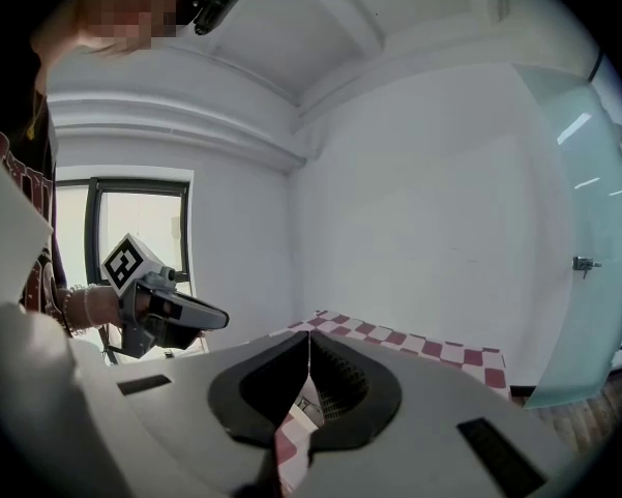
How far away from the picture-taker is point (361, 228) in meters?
1.248

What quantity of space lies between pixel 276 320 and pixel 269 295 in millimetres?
329

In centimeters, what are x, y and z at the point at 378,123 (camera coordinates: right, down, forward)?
(56.7, -105.8, 106.2)

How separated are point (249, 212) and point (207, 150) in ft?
2.335

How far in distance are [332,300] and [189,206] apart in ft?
5.120

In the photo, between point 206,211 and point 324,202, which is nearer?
point 206,211

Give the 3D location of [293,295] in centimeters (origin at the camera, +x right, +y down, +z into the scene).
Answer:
(-21.5, 57.1, 185.9)

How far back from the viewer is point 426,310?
91.7cm

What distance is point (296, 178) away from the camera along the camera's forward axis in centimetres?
173.7

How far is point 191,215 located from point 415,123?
74.17 inches

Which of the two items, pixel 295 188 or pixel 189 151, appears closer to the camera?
pixel 189 151

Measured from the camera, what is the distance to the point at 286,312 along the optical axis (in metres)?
1.800

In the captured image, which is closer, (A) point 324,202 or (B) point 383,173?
(B) point 383,173

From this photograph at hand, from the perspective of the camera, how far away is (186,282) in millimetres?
1248

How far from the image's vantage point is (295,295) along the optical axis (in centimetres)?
183.4

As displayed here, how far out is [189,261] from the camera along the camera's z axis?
1180 millimetres

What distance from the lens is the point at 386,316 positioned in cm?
111.8
